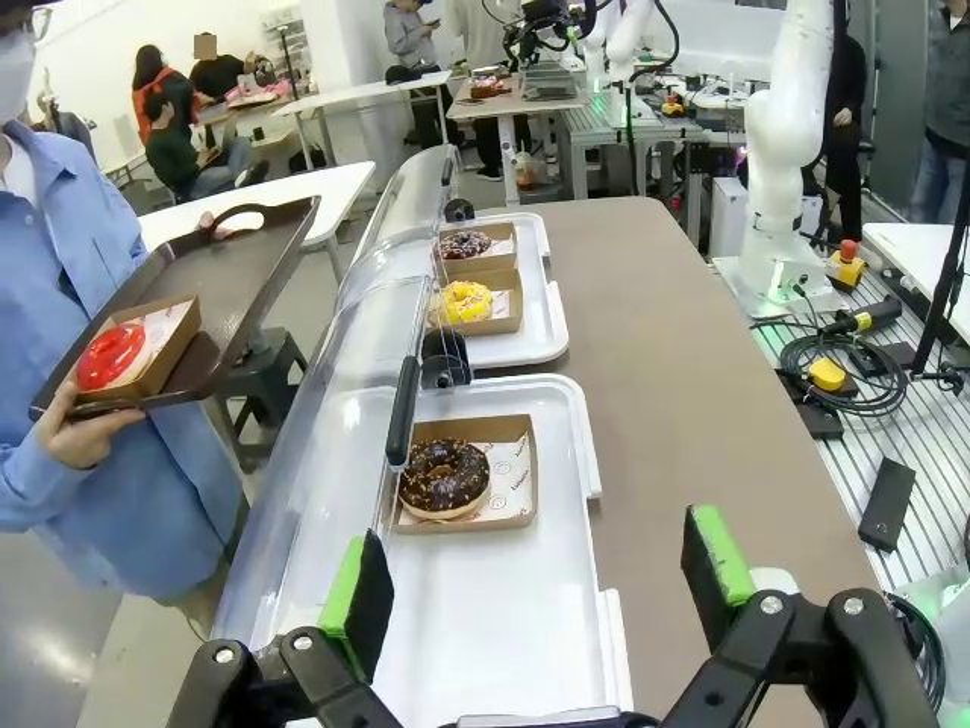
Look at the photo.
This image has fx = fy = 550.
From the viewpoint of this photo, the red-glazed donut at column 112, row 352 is 44.2 cm away.
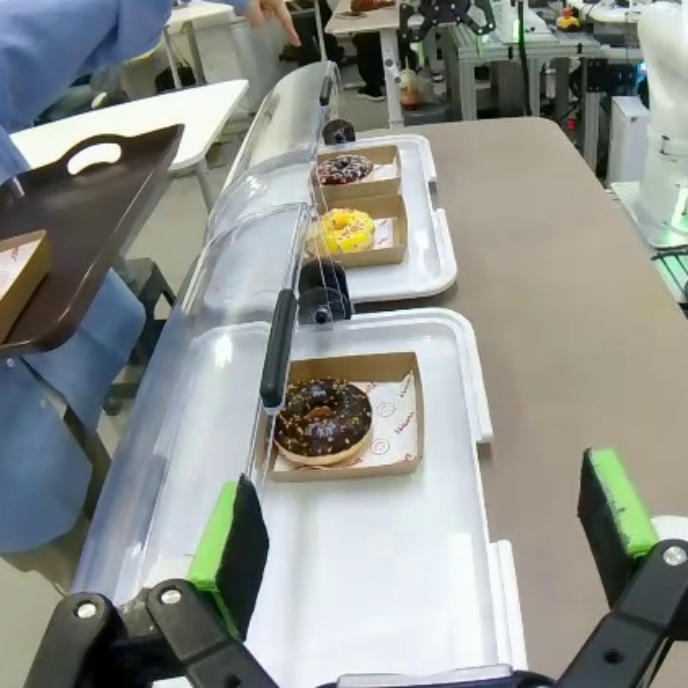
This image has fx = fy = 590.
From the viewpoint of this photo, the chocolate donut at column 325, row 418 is 51.6 cm away.
